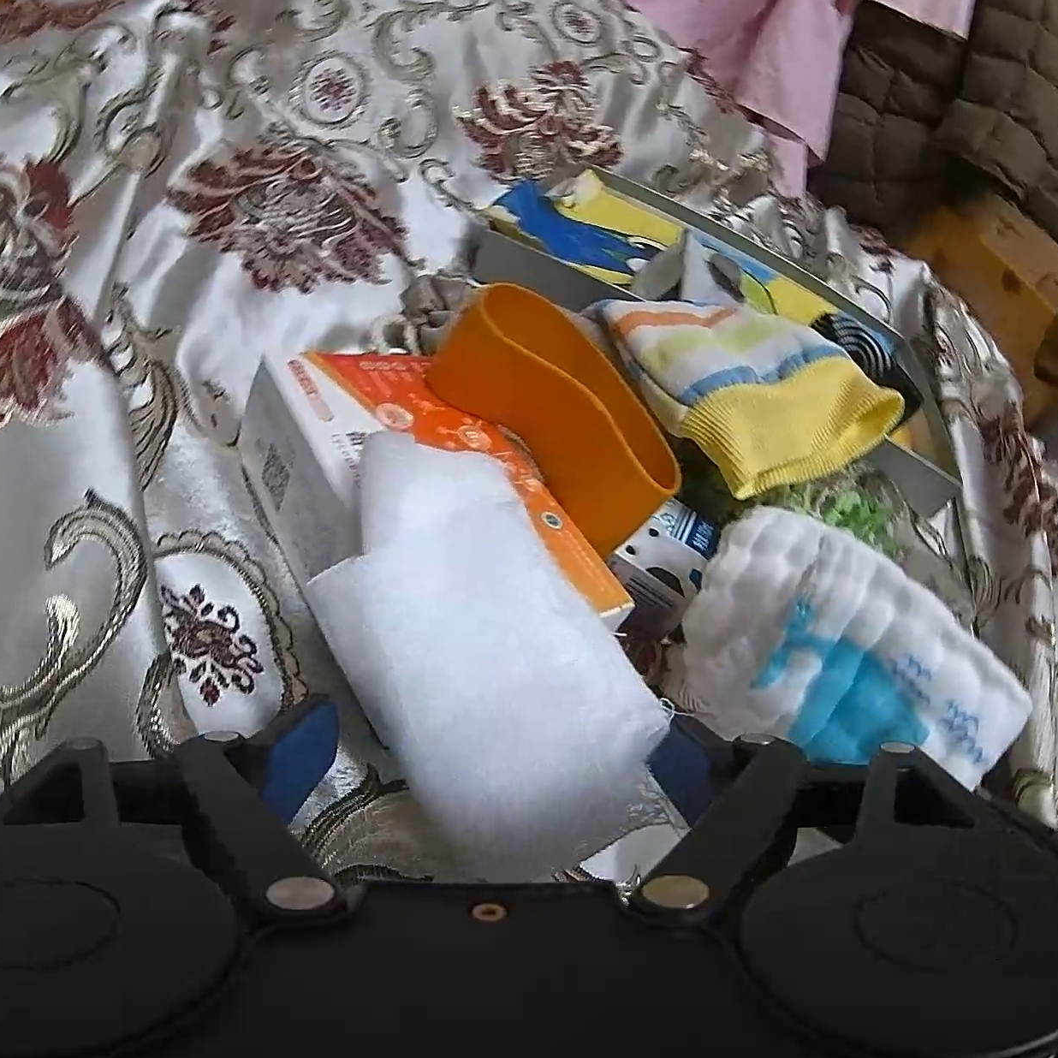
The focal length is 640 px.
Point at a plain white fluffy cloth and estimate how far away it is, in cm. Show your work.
Pixel: (482, 633)
Opposite edges: (371, 720), (572, 585)
Span in the image = sqrt((572 - 371)**2 + (720 - 585)**2) = 242 px
Physical span ~ 5.2 cm
Depth = focal length * physical span / span in the image = 640 * 5.2 / 242 = 13.8 cm
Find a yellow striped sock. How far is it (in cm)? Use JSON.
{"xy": [764, 395], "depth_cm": 23.2}
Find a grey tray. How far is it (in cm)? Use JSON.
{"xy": [919, 471], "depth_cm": 33.5}
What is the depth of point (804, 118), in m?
0.58
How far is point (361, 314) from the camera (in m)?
0.29
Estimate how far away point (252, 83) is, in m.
0.37
